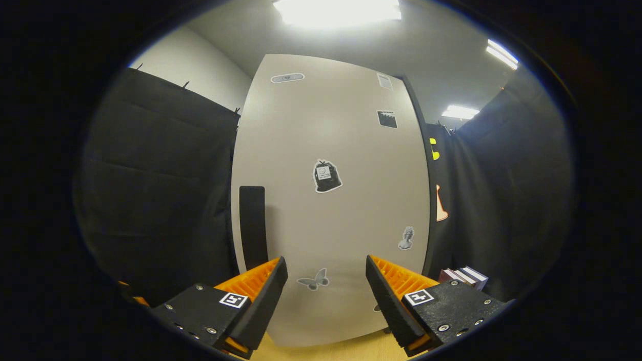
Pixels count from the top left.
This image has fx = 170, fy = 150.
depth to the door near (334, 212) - 23.6 cm
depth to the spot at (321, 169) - 24.3 cm
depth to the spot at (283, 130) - 24.3 cm
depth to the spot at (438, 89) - 168.4 cm
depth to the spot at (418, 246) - 25.2 cm
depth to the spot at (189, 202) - 65.2 cm
